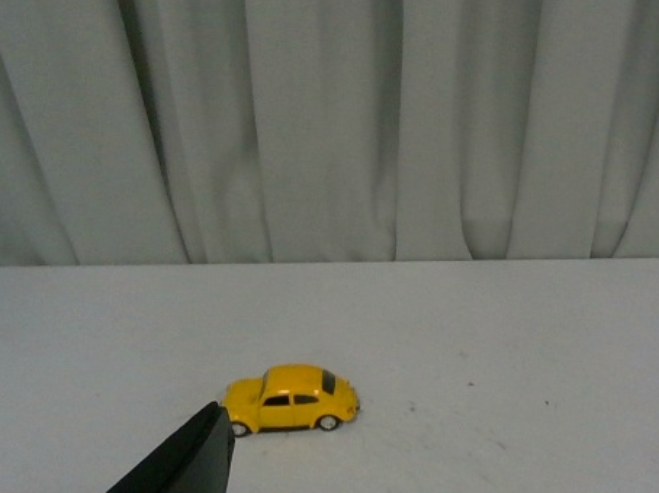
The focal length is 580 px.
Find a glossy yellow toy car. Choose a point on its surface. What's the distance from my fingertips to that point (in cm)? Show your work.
Where the fingertips would meet: pixel (437, 406), depth ~ 10.0 cm
Glossy yellow toy car: pixel (296, 396), depth ~ 39.6 cm
Forward = object depth - fingertip depth = 39.6 - 10.0 = 29.6 cm
Right of the fingertips ~ -7.3 cm
Down from the fingertips ~ 6.0 cm
Straight-line distance = sqrt(forward**2 + right**2 + down**2) = sqrt(29.6**2 + (-7.3)**2 + 6.0**2) = 31.1 cm
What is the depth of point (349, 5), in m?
0.508
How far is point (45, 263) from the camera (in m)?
0.654
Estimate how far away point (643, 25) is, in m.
0.535
